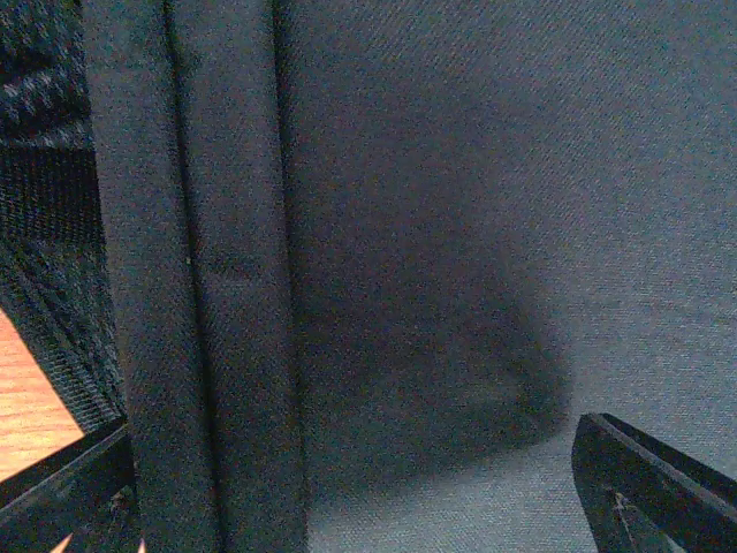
(1) Give me the range from the camera to the point at (x=112, y=461). Report lengths in centimetres. Round it. Digits only.
Solution: 8
(2) The point at (x=715, y=509) and the point at (x=326, y=168): which is further from the camera?
Solution: point at (x=326, y=168)
(3) What's the distance from my viewpoint to the point at (x=561, y=280)? Report lengths in centimetres. Round it. Digits only.
Solution: 10
(4) Where along the depth axis is the point at (x=402, y=293), counting from the camera? Report lengths in centimetres. Round it. Digits only.
Solution: 10
(5) Distance of the point at (x=396, y=184) from the lens? Report lengths in centimetres. Round it. Digits only.
Solution: 9
(6) From where this photo was taken, how far away is the point at (x=628, y=353)? Report lengths in centimetres. Round it. Digits only.
Solution: 10
(7) I want to know how far the point at (x=715, y=509) is from the point at (x=561, y=280). Report lengths in centimetres. Round it. Digits only.
Solution: 5
